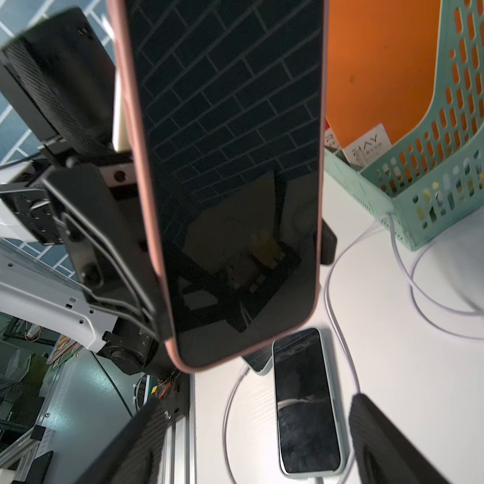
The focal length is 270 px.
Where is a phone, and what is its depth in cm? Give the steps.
Position in the image: (307, 412)
Opposite edges: (276, 407), (335, 399)
Span in the image = sqrt((335 - 276)^2 + (407 - 399)^2) = 60 px
Real span: about 7.3 cm
Depth = focal length * real span / span in the image = 270 * 7.3 / 60 = 32.9 cm
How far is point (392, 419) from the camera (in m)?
0.27
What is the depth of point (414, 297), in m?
0.32
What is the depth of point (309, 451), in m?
0.29
